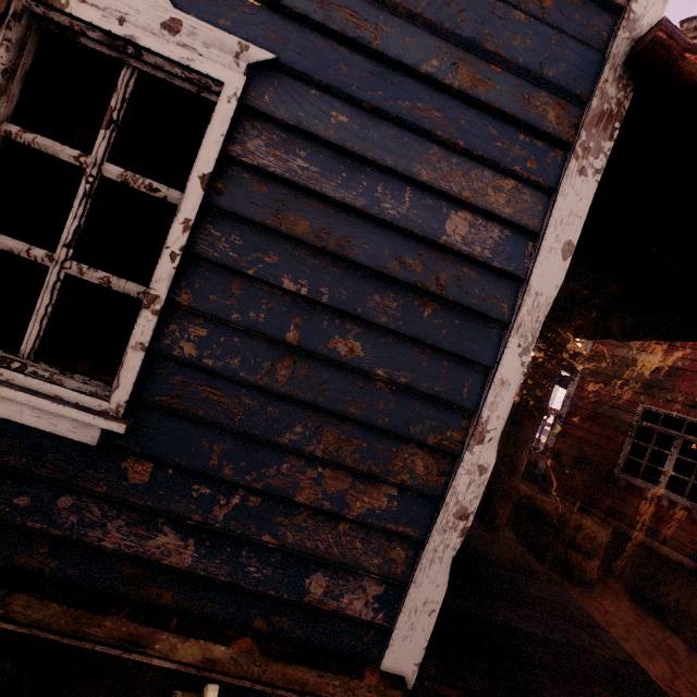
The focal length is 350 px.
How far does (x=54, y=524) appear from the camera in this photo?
4.67 feet

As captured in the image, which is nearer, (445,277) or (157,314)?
(157,314)

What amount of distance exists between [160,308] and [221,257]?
32cm

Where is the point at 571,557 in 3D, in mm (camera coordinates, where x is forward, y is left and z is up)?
(5953, -3804, -3563)

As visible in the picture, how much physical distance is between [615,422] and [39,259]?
9.15 meters

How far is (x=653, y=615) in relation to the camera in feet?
18.7

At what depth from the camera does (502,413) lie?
1.59 metres

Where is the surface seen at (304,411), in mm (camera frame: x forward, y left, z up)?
(1523, 193, -274)

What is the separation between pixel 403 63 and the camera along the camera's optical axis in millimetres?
1482

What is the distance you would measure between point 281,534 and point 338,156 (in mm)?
1653

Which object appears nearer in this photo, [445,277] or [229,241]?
[229,241]

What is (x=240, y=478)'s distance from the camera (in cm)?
149

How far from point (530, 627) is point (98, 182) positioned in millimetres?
3567

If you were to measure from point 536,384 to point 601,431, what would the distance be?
4902mm

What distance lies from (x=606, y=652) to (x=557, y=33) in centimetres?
370

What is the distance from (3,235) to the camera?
1.41 m

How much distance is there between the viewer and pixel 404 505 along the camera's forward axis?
159 centimetres

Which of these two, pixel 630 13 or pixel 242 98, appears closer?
pixel 242 98

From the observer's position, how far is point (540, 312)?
159 centimetres

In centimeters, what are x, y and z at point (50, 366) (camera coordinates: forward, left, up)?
(145, 124, -7)

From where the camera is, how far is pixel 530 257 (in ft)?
5.23
